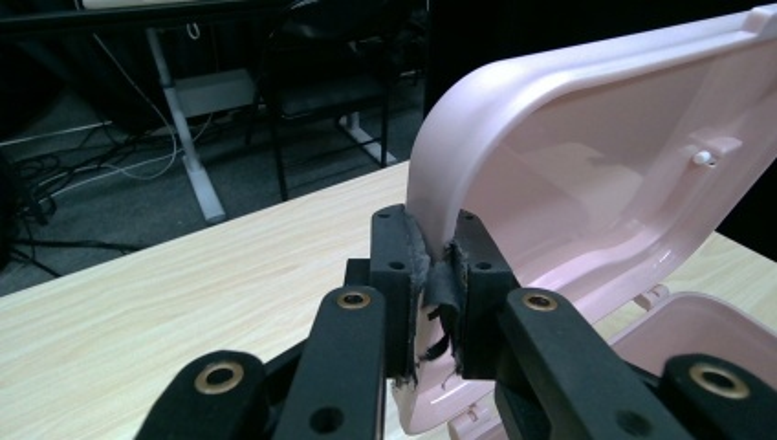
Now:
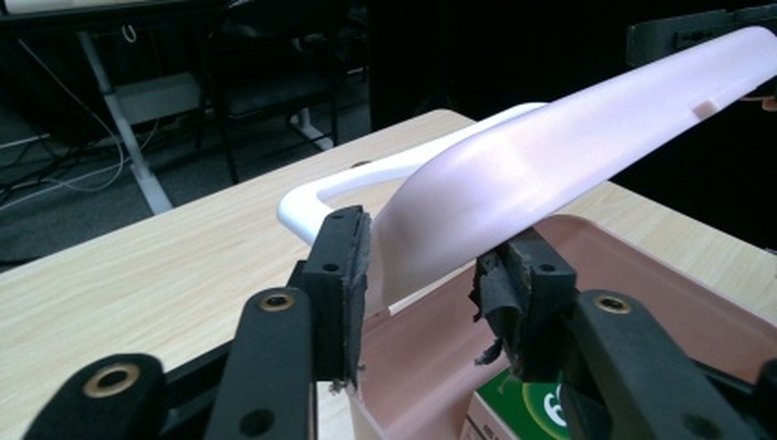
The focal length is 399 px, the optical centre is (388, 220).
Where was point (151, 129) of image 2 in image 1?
[204, 122]
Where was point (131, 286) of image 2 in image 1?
[178, 308]
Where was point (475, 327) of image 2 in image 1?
hidden
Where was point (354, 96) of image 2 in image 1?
[405, 99]
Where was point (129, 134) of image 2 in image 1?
[183, 127]
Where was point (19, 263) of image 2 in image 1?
[74, 249]
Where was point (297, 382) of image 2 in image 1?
on the gripper
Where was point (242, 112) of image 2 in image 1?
[295, 113]
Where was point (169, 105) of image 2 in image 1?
[223, 100]
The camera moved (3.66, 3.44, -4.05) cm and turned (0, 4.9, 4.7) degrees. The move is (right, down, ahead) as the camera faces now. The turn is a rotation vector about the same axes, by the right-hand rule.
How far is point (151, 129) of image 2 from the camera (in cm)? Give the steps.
Match in image 1: (204, 122)
Lens distortion: small
Without the rotation = (204, 122) rotated by (0, -4.9, -4.7) degrees = (153, 135)
Disparity in y = 135 − 129 = 6 px, too small to triangulate
Depth by eye ≈ 170.4 cm
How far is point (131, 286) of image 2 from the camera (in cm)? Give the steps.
Match in image 1: (178, 308)
Lens distortion: small
Without the rotation = (178, 308) rotated by (0, -4.9, -4.7) degrees = (141, 332)
Disparity in y = 332 − 286 = 46 px
Pixels from centre = 332 − 220 = 112 px
Depth = (focal length × move down − pixels from centre × move ahead) / disparity = (399 × 3.44 − 112 × (-4.05)) / 46 = (1372.56 − (-453.6)) / 46 = 1826.16 / 46 = 39.7 cm
